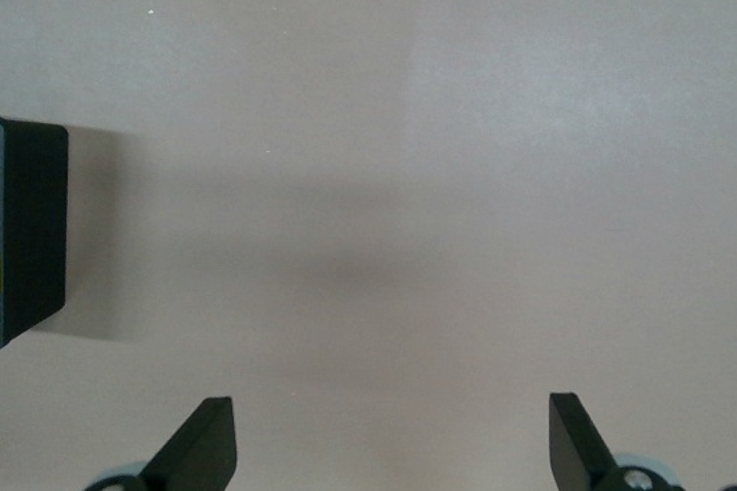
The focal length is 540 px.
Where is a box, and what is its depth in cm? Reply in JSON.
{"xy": [26, 228], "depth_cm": 55.3}
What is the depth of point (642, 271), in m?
0.600
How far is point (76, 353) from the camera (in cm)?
65.3
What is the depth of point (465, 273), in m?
0.611
